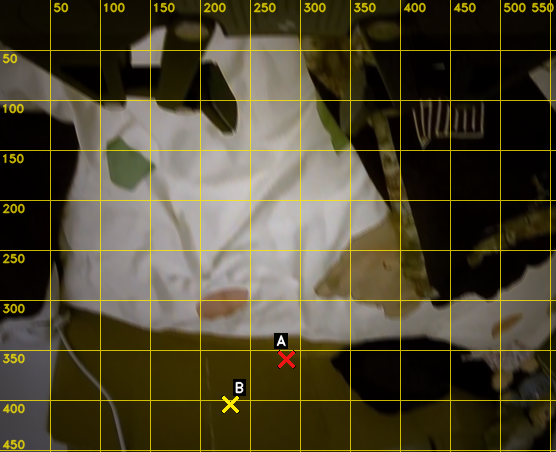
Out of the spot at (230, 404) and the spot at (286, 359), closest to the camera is the spot at (230, 404).
